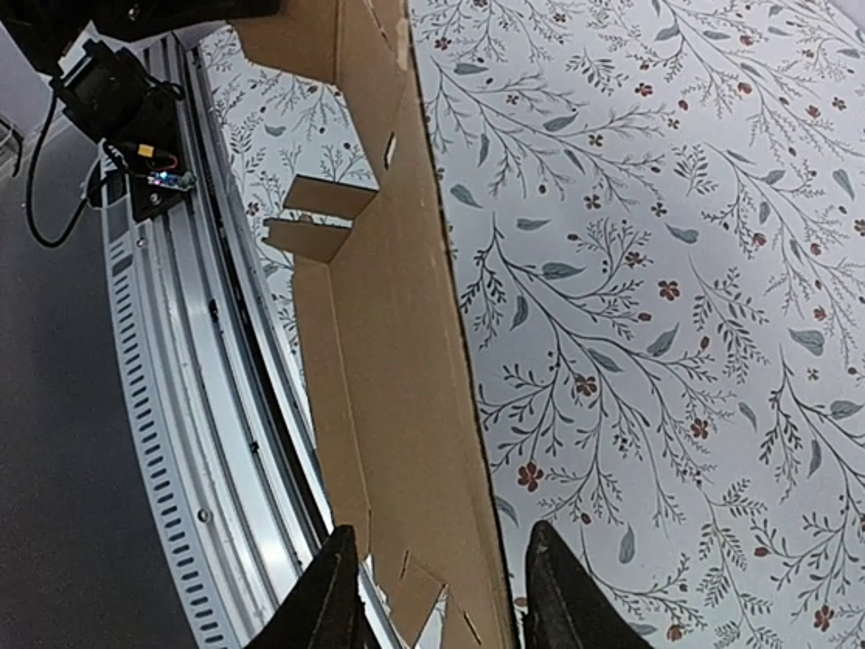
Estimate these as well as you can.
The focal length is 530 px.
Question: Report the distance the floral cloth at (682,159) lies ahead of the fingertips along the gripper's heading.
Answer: roughly 0.349 m

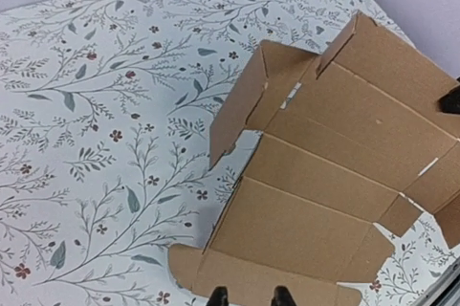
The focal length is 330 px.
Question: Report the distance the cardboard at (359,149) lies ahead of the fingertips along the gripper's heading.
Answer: roughly 0.191 m

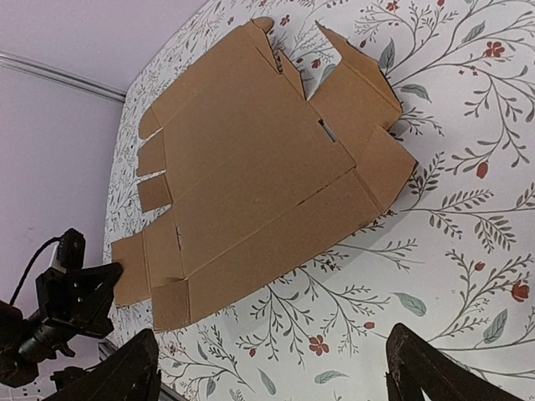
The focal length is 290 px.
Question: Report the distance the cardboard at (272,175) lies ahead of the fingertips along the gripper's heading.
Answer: roughly 0.167 m

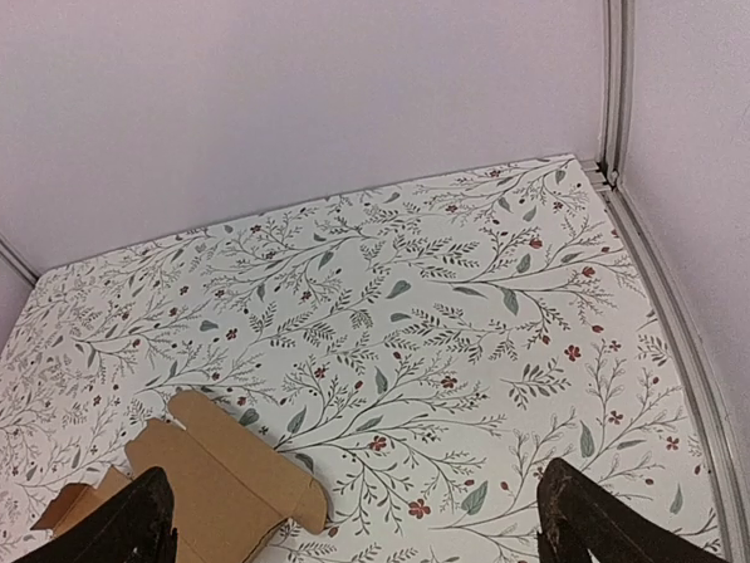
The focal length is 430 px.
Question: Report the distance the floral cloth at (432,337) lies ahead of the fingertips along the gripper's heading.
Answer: roughly 0.309 m

